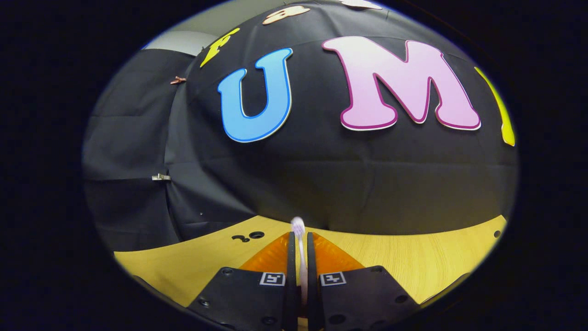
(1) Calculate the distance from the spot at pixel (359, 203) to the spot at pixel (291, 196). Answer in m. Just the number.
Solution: 0.205
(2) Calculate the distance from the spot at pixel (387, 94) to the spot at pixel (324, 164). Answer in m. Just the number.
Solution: 0.243
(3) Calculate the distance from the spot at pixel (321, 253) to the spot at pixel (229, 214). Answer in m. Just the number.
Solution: 0.604
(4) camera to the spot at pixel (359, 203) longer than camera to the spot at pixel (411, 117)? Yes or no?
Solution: yes
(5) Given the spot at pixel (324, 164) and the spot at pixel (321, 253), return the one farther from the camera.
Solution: spot at pixel (324, 164)
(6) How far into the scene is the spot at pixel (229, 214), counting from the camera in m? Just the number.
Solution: 0.586
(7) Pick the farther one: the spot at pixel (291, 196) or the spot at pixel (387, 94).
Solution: spot at pixel (291, 196)
